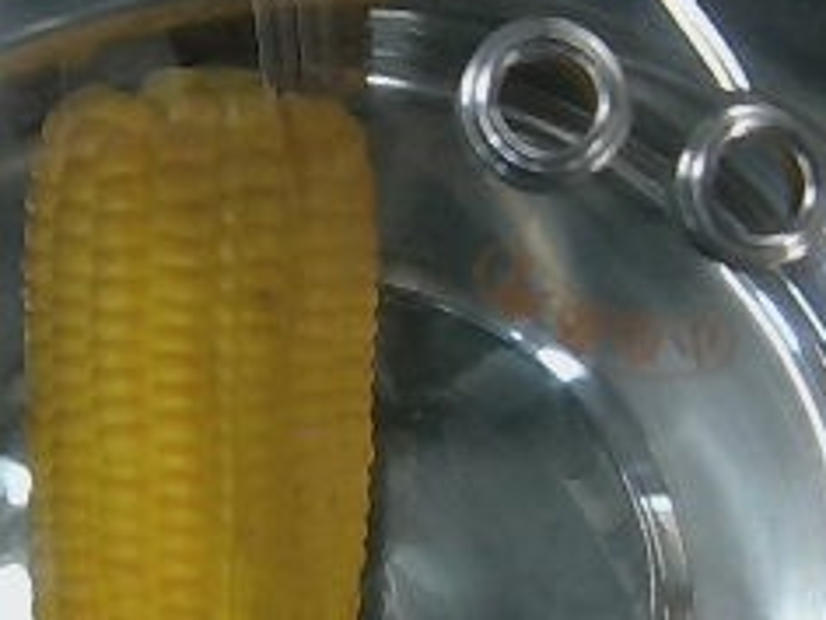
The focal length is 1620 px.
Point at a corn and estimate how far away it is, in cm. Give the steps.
Position in the image: (201, 208)
Opposite edges: (29, 436), (372, 436)
Size in pixels = 372 - 29 = 343 px
True size: about 4.9 cm
Depth = focal length * true size / size in pixels = 1620 * 4.9 / 343 = 23.1 cm
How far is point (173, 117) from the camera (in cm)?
21.5
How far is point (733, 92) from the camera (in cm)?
19.6
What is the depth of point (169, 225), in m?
0.217
